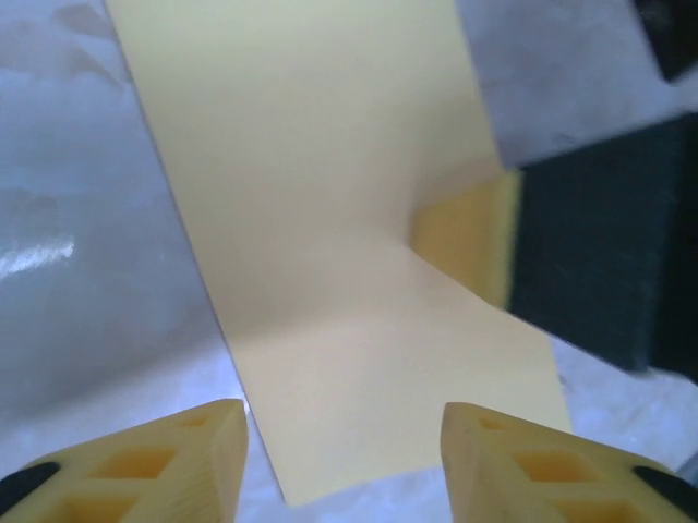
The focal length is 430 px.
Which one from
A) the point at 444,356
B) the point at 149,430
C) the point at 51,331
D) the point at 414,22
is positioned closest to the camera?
the point at 149,430

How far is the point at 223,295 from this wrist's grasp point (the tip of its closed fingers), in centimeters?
5.6

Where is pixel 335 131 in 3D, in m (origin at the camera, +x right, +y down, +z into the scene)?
(-0.002, -0.043, 0.137)

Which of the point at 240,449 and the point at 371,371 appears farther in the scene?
the point at 371,371

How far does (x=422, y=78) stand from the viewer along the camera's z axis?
5.86 inches

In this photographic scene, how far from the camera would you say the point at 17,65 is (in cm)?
10.0

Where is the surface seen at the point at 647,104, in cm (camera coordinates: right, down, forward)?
(14.8, -7.8, 20.6)

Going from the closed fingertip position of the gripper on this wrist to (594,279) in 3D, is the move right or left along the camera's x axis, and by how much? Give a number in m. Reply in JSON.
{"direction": "right", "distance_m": 0.052}

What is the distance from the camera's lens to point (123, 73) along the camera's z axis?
110 mm

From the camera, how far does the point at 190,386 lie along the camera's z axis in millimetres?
127

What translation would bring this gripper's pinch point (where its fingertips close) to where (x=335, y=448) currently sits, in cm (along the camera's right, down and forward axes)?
(-0.3, 3.1, 5.7)

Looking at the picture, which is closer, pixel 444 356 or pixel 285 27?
pixel 285 27

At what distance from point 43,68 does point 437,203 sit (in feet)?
0.38

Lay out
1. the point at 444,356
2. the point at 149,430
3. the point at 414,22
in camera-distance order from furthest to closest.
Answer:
the point at 444,356, the point at 414,22, the point at 149,430

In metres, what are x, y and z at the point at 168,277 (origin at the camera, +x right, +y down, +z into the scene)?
(-0.049, 0.003, 0.120)

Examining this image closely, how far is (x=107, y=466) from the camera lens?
6.7 cm

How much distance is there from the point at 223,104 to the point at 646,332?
11.8 centimetres

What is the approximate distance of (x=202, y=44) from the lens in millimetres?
117

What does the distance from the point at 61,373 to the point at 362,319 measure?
0.295 ft

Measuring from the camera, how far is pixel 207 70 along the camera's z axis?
11.8cm

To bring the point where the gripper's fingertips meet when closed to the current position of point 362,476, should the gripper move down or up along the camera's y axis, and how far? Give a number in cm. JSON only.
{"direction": "down", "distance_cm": 4.4}

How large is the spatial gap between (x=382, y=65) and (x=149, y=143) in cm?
7.8

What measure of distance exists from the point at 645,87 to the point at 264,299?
20.7 cm

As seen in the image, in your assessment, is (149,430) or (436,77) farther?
(436,77)

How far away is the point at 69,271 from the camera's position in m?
0.11

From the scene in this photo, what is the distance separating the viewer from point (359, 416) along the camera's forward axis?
0.505 feet

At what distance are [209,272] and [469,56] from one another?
4.75 inches
